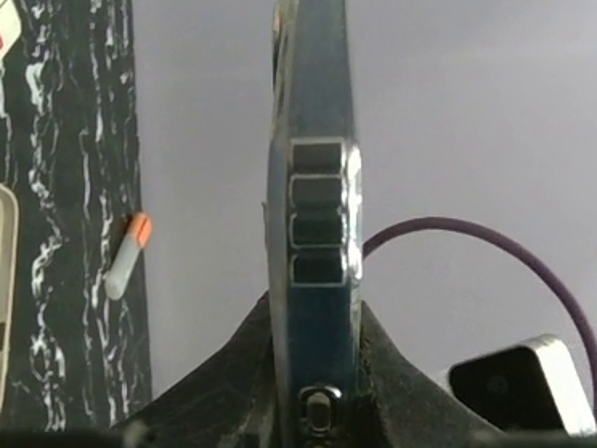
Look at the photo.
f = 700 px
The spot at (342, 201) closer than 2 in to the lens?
No
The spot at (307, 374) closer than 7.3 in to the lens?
Yes
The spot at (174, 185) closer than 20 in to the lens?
No
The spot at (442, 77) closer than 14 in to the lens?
No
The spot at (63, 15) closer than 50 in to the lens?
Yes
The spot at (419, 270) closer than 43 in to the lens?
Yes
